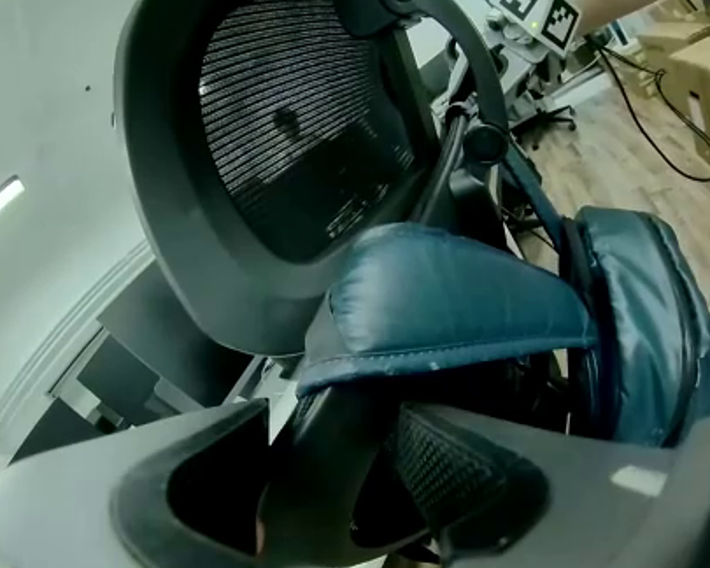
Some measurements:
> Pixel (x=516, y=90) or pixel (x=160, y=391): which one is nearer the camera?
Pixel (x=516, y=90).
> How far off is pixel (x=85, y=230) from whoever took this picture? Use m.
2.085 metres.
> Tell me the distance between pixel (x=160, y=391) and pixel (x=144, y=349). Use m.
0.227 metres.
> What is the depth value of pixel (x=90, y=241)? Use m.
2.116 metres.
